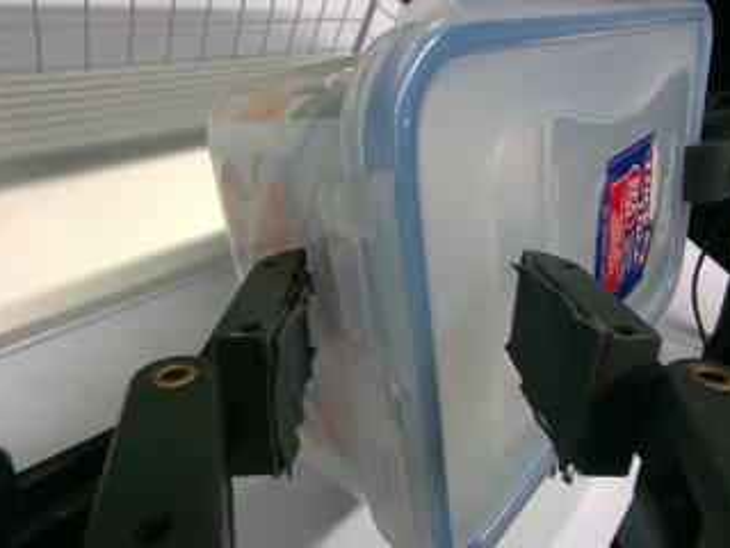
[request] For the spot at column 498, row 352 and the spot at column 534, row 387, how much farther from the camera is the first? (Unit: meters)
[reply] 0.026 meters.
[request] For the spot at column 341, row 428 and the spot at column 430, row 494, how much farther from the camera is the first? (Unit: meters)
[reply] 0.024 meters.
[request] For the spot at column 215, row 62 and the spot at column 544, row 247, how much farther from the camera is the first? (Unit: meters)
[reply] 0.216 meters.
[request] Work out how far the spot at column 457, row 412 is from the camera's viewpoint. (Unit: meters)
[reply] 0.103 meters.
[request] What's the spatial distance between the spot at column 430, row 494 and the spot at column 498, row 352? (Unit: meters)
[reply] 0.037 meters.
